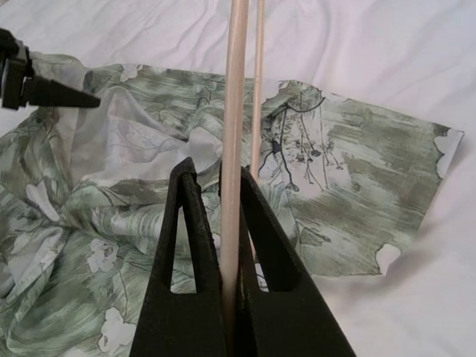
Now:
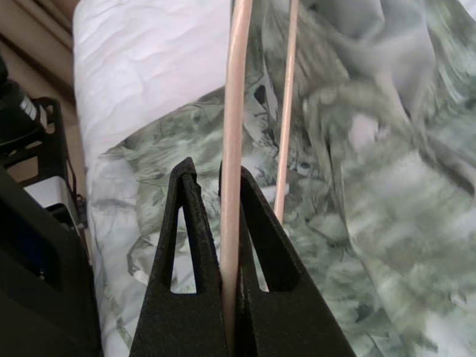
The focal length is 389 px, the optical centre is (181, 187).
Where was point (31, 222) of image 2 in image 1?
out of view
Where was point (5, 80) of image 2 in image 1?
out of view
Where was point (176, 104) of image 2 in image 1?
out of view
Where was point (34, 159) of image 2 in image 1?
out of view
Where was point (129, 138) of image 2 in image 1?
out of view
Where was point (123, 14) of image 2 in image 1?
out of view
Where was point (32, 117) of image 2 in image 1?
out of view
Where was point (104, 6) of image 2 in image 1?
out of view
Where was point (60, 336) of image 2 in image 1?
out of view
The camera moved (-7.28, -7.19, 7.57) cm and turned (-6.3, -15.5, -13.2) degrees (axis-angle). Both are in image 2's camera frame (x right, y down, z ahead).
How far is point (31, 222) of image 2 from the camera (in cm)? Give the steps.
Match in image 1: out of view, so can't triangulate
Depth by eye ≈ 43.4 cm
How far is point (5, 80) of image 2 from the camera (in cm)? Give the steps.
Match in image 1: out of view, so can't triangulate
Depth by eye ≈ 61.9 cm
